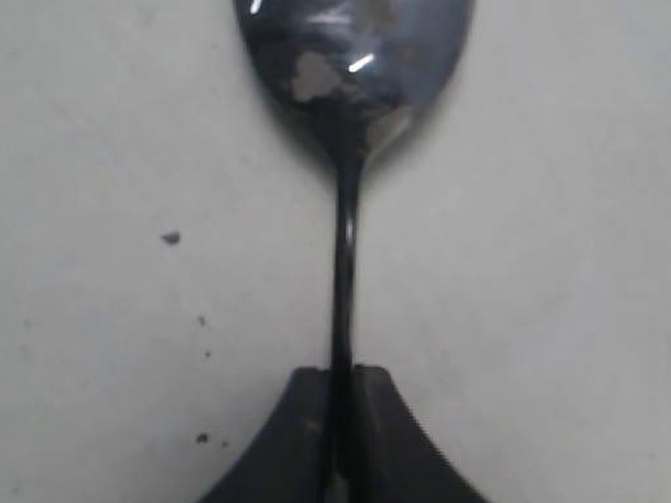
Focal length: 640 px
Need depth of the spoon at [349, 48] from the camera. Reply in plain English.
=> In this image, the depth of the spoon at [349, 48] is roughly 98 mm.
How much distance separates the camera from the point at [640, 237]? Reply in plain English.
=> From the viewpoint of this photo, the point at [640, 237] is 119 mm away.
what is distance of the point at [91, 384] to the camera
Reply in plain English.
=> Along the camera's viewing axis, the point at [91, 384] is 115 mm out.
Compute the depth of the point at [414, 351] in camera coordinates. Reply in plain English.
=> The estimated depth of the point at [414, 351] from the camera is 121 mm.
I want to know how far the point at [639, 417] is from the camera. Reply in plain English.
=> Measured from the camera, the point at [639, 417] is 130 mm away.
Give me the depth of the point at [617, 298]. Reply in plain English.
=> From the lens, the point at [617, 298] is about 122 mm away.
